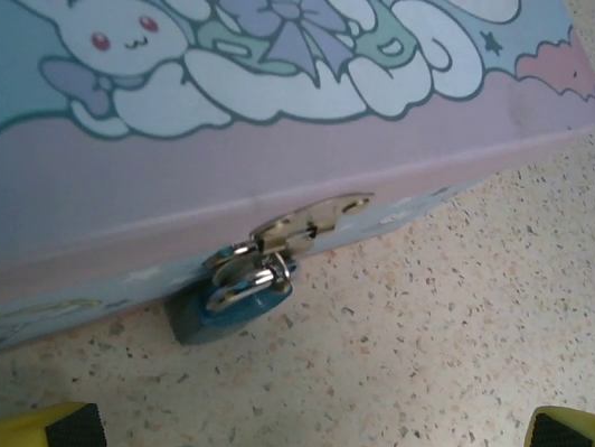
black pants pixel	No black pants in this image
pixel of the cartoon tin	(284, 124)
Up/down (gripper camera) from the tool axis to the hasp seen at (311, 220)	Up
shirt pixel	Not in frame
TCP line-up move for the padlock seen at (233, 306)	1.7 cm left, 2.3 cm up
